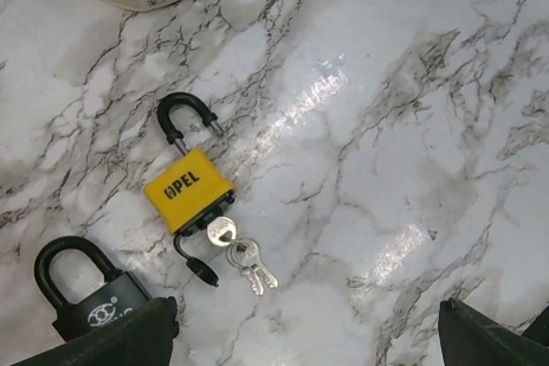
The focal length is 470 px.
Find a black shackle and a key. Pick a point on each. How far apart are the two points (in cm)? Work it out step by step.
Black shackle: at (64, 244), depth ≈ 28.0 cm
Key: at (221, 230), depth ≈ 29.4 cm
Offset in the image plane ≈ 9.3 cm
Depth offset = 29.4 - 28.0 = 1.4 cm
Distance = sqrt(offset in the image plane^2 + depth offset^2) = sqrt(9.3^2 + 1.4^2) = 9.4 cm
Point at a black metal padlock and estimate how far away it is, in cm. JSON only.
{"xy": [122, 295], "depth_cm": 27.5}
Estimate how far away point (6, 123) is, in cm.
28.1
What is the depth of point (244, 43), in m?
0.311
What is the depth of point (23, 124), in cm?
28.3
